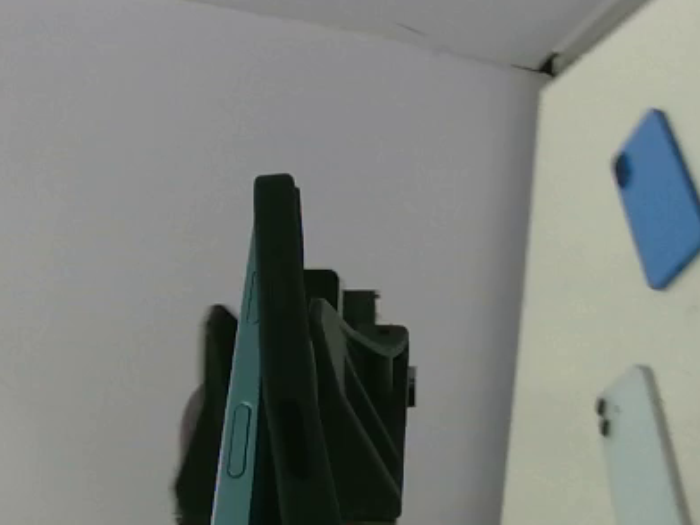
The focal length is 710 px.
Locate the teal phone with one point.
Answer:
(236,513)

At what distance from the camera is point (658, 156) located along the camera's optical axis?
52.1cm

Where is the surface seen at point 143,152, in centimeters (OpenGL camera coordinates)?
(-21.5, 11.4, -72.7)

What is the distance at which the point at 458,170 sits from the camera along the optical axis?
799 mm

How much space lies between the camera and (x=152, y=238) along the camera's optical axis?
0.721 m

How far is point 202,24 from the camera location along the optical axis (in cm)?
74.6

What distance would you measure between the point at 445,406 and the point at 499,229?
0.681ft

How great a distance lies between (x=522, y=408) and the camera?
697mm

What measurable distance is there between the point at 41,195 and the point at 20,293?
3.95 inches

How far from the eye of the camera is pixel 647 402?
1.652 ft

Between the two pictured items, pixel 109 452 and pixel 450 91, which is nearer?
pixel 109 452

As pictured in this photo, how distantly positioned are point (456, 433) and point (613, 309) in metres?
0.278

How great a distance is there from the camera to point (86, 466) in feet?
2.236

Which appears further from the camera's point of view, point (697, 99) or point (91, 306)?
point (91, 306)

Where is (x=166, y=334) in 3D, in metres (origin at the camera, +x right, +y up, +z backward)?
(-0.185, -0.073, -0.707)

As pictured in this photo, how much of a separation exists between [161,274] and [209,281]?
0.050 meters

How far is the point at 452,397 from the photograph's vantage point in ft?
2.556

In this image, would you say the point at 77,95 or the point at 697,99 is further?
the point at 77,95
